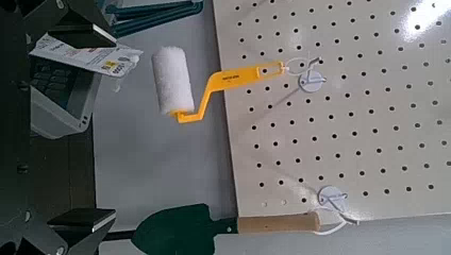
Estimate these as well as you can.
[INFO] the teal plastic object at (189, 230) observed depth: 265 millimetres.
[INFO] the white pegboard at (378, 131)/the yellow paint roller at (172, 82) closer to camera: The yellow paint roller.
